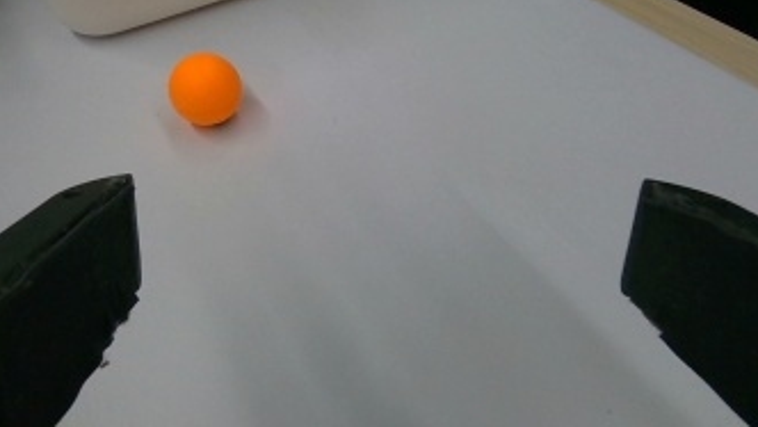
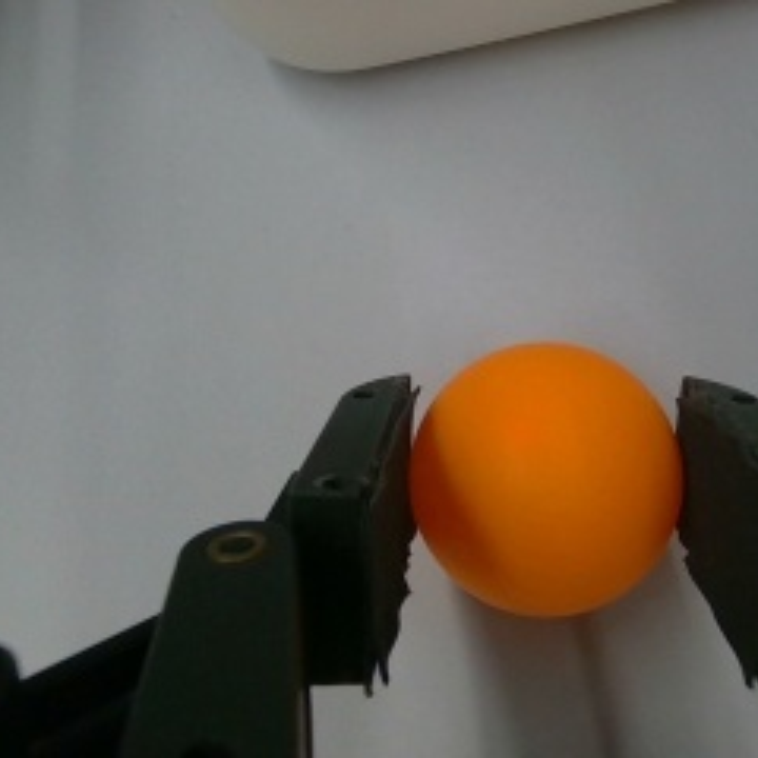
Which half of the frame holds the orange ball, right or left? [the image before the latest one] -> left
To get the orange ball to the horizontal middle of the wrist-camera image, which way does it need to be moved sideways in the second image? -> left
